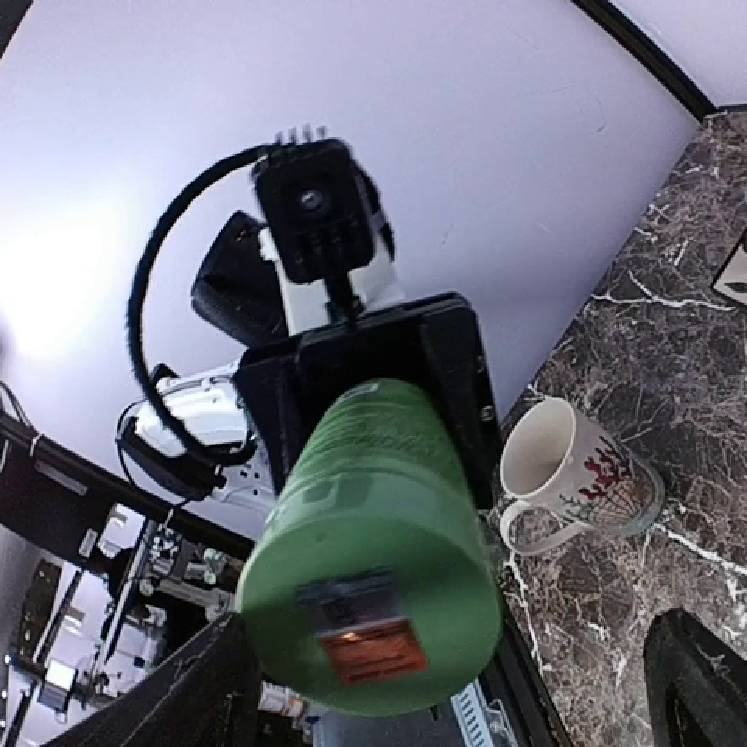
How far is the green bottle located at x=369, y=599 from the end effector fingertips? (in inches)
Approx. 0.8 inches.
